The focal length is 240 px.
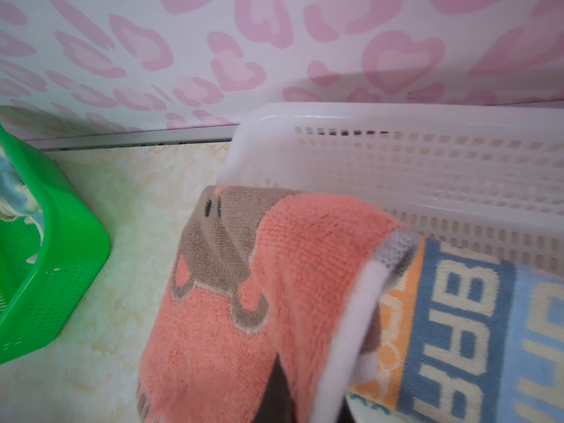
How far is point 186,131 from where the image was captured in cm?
40.5

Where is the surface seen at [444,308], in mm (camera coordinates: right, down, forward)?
(131, 73, 179)

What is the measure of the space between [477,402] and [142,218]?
440 mm

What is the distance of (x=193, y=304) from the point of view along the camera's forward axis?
15.9 cm

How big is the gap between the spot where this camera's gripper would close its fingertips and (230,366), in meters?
0.05

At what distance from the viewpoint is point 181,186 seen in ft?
1.22

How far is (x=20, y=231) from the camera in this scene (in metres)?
0.49

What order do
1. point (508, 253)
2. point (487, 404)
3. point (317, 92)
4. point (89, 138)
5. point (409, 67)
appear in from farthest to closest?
point (89, 138)
point (317, 92)
point (409, 67)
point (508, 253)
point (487, 404)

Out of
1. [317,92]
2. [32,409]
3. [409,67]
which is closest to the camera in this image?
[409,67]

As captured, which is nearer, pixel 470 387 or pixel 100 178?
pixel 470 387

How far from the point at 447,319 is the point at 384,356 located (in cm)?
5.8

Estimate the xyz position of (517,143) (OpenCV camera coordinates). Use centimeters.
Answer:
(15.9, -4.3, 14.5)

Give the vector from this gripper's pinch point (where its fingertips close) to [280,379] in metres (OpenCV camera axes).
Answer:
(-0.008, -0.004, -0.024)

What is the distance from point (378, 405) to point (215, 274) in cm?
19.3

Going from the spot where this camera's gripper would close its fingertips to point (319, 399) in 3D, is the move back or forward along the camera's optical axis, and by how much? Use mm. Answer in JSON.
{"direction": "back", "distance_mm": 33}

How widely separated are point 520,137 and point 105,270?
51.3 cm

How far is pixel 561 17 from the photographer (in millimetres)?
158

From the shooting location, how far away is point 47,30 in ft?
0.90

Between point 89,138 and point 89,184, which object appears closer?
point 89,184

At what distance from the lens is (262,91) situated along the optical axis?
29.8cm

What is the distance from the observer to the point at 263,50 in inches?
9.49

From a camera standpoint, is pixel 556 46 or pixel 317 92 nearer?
pixel 556 46

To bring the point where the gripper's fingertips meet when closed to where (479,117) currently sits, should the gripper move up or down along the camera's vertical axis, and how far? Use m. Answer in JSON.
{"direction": "up", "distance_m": 0.107}

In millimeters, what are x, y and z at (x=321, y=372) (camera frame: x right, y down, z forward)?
(11, 40, 62)

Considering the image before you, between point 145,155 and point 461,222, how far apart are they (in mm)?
456

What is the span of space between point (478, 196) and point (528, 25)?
0.417ft

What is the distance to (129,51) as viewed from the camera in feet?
0.91
